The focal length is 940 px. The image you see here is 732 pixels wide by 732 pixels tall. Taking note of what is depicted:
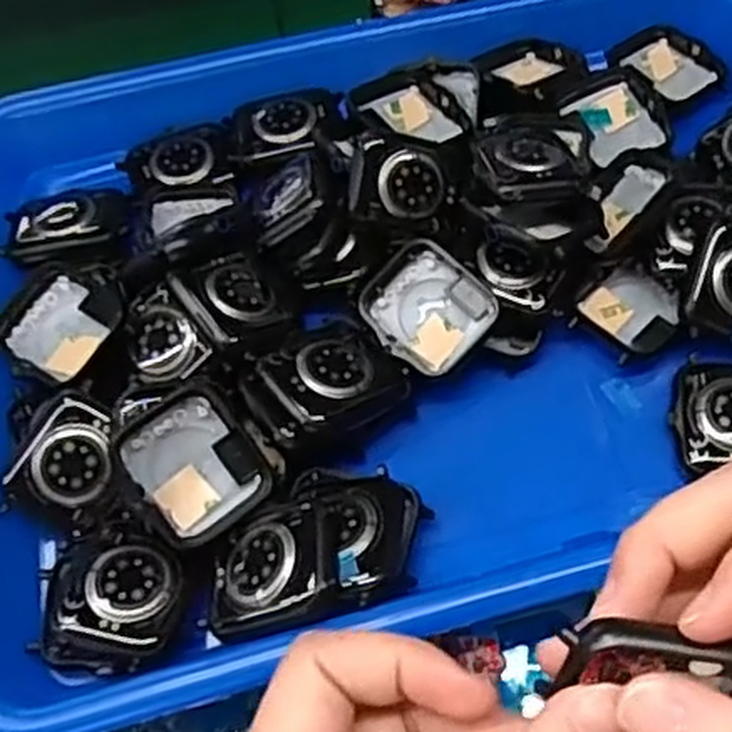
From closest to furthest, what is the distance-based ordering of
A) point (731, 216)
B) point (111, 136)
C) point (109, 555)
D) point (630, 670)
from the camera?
point (630, 670) < point (109, 555) < point (731, 216) < point (111, 136)

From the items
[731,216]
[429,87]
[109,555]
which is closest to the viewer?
[109,555]

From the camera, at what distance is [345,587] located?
0.872ft

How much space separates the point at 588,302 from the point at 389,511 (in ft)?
0.349

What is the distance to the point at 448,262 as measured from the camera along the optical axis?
1.035ft

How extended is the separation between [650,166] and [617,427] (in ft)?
0.315

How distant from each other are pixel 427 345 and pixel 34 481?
130 millimetres

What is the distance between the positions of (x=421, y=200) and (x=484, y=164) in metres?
0.025

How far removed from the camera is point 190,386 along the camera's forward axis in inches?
11.28

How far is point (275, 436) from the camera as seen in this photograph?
0.294 metres

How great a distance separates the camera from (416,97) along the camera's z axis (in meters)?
0.367

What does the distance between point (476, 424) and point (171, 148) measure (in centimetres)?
16.4

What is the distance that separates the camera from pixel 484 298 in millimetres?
312

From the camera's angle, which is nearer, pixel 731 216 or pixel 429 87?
pixel 731 216

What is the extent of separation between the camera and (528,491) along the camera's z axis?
0.306 m

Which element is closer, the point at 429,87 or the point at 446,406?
the point at 446,406

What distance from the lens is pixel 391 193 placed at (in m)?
0.325

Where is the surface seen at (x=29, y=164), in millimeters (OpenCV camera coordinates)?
(-132, -79, 384)

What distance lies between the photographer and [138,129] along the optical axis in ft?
1.350

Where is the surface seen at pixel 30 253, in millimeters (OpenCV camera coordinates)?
(-121, -41, 355)

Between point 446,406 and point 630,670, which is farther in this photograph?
point 446,406

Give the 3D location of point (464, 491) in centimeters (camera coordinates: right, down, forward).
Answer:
(3.3, 4.1, 30.9)
